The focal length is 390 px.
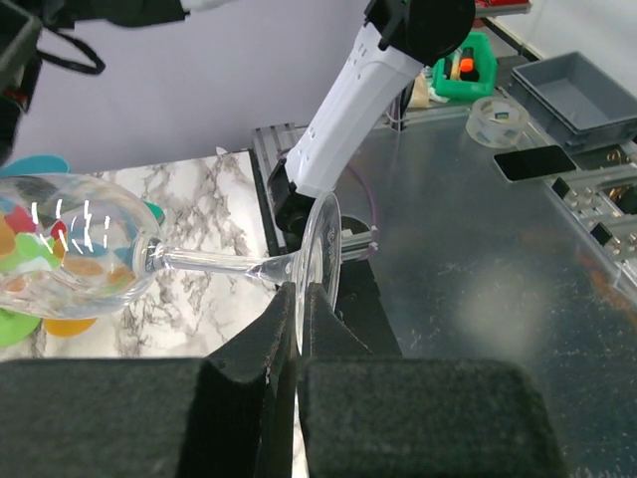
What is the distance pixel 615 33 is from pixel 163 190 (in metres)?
2.455

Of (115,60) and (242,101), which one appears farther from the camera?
(242,101)

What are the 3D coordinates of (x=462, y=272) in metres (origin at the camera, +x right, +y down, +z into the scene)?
(0.215, 0.043, 0.594)

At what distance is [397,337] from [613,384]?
0.279 metres

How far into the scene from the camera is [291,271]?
156mm

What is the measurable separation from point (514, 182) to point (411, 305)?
341mm

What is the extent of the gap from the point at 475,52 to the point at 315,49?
43.4 cm

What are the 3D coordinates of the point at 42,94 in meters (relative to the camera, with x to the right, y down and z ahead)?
(-0.455, -0.244, 0.628)

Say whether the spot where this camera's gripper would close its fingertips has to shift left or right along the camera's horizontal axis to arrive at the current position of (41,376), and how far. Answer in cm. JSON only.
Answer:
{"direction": "left", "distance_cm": 1.7}

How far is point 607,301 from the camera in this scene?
0.569 m

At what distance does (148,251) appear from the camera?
0.172 metres

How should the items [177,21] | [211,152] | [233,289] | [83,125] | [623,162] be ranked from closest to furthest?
[177,21] → [233,289] → [83,125] → [211,152] → [623,162]

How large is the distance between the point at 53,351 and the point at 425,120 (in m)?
0.768

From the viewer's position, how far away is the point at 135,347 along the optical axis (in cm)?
51.0

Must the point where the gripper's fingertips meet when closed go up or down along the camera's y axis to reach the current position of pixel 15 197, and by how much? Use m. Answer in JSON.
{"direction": "up", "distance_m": 0.038}

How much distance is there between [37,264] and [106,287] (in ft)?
0.089

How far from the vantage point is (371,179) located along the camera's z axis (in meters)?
0.715

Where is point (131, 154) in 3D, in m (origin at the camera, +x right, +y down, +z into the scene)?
(-0.371, -0.174, 0.756)

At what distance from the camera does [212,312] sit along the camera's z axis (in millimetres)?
545

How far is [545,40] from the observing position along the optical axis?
244.7 cm

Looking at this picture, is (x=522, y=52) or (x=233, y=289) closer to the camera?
(x=233, y=289)

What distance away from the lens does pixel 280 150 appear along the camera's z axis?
76.1cm

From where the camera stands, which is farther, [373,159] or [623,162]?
[623,162]

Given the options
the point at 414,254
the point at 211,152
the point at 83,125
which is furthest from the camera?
the point at 211,152

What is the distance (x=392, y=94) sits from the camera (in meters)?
0.396

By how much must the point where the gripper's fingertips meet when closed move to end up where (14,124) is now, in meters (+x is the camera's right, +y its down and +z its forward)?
(-0.193, -0.096, 0.102)

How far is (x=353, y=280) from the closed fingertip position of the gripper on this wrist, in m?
0.434
